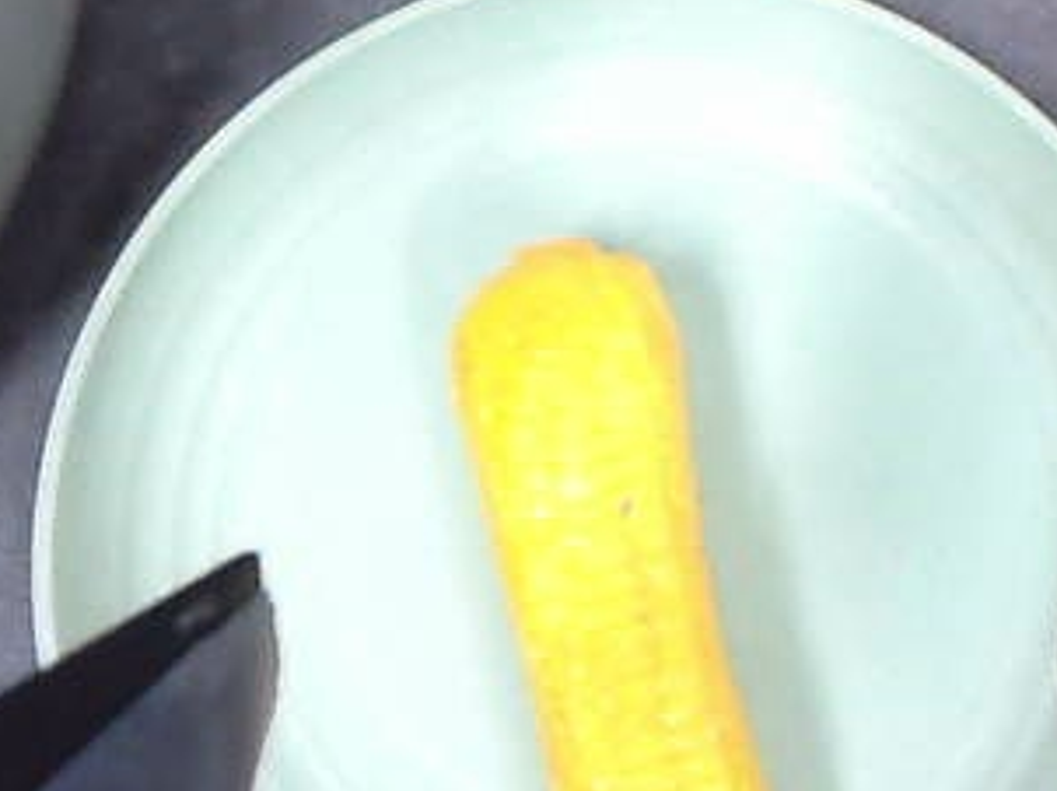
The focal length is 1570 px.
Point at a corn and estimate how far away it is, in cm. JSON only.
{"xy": [565, 348], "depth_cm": 25.7}
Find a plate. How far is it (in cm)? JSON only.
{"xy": [946, 379], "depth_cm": 29.2}
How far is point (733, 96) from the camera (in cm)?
30.0
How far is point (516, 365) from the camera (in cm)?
25.7
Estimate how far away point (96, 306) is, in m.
0.274
